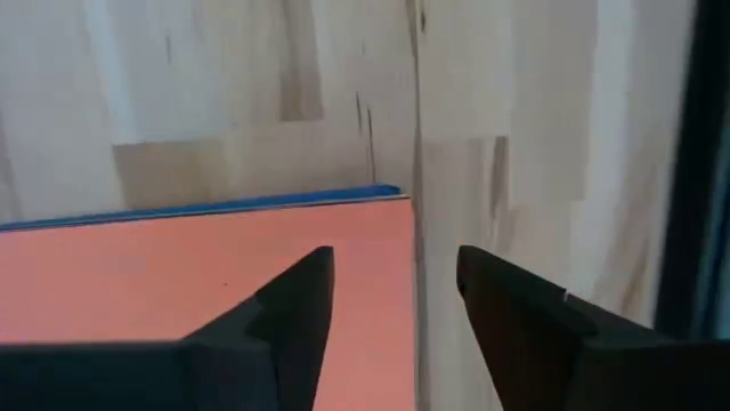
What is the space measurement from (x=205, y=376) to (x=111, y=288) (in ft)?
0.51

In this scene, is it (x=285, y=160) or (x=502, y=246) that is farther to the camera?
(x=502, y=246)

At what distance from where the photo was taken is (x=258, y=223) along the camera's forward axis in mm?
161

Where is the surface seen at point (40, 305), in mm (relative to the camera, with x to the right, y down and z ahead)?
(-138, 42, 156)

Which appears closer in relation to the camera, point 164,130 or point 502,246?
point 164,130

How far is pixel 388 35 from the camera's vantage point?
0.512ft

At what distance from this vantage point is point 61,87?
140 millimetres

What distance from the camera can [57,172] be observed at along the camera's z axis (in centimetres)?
14.7

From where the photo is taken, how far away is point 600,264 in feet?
0.67

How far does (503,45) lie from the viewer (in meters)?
0.17

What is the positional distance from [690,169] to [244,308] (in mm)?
236

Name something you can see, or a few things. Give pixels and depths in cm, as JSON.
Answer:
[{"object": "salmon-orange sheet", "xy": [171, 274], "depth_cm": 16.1}]

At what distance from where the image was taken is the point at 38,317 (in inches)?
6.16

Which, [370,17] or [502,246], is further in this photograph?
[502,246]

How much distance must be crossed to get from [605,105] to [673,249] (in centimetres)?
9.5

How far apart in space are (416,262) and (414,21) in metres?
0.11

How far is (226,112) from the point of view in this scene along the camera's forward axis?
15.3 cm

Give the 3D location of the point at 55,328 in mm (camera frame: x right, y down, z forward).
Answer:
(-134, 53, 159)
